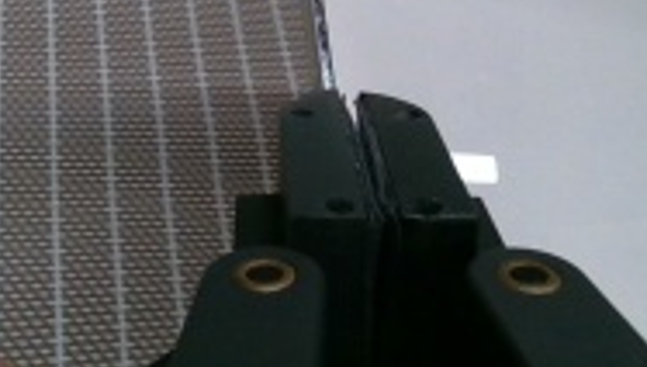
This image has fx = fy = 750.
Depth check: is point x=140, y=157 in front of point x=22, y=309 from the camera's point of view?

no

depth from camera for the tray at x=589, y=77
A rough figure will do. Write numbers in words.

twenty centimetres

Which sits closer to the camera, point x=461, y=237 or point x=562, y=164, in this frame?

point x=461, y=237

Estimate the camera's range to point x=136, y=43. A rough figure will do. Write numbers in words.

nineteen centimetres

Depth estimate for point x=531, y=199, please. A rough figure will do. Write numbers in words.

eighteen centimetres

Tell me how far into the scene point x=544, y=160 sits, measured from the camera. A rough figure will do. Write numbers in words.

nineteen centimetres

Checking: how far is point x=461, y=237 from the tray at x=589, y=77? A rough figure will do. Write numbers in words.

fourteen centimetres

